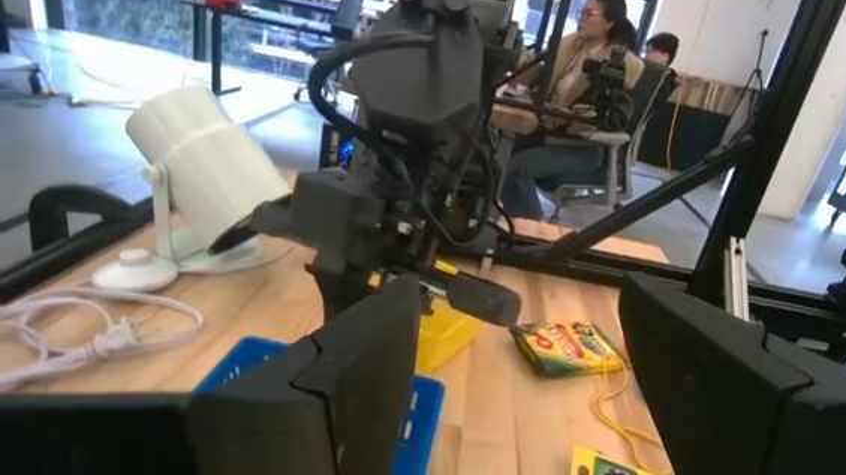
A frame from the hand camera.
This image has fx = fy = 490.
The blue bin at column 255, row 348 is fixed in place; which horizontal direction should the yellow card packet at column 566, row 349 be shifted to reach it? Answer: left
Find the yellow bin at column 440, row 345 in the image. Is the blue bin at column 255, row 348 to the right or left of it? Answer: left
